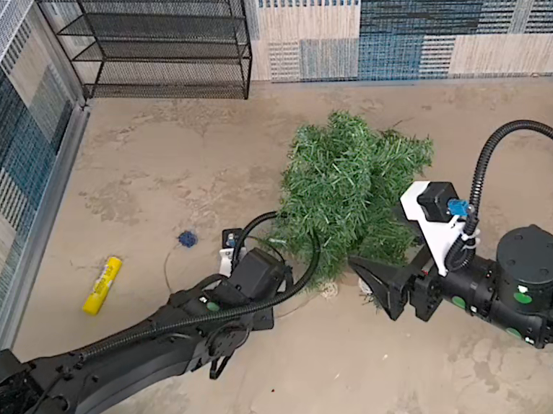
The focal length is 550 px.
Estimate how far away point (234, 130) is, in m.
1.163
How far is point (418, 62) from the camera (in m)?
1.246
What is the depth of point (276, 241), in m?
0.838
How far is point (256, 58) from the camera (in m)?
1.217
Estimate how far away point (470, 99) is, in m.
1.207
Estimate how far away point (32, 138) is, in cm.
108.5
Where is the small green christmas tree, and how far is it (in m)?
(345, 177), 0.641 m
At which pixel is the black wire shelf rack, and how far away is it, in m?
(133, 16), 1.131 m
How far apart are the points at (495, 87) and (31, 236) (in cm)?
101.5
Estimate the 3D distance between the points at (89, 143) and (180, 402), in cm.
57.1
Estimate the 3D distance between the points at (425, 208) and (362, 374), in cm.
43.7
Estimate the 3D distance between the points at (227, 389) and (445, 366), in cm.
33.5
